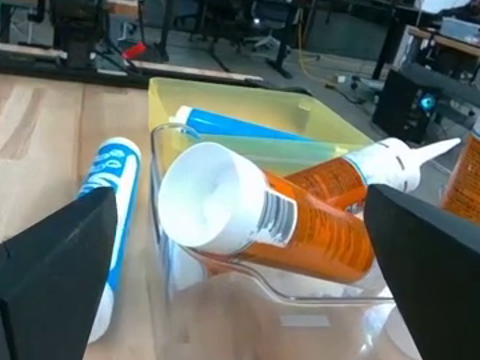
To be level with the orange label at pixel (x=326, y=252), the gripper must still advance nine centimetres.
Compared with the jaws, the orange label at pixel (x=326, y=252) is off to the right.
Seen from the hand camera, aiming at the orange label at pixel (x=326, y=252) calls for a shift down.
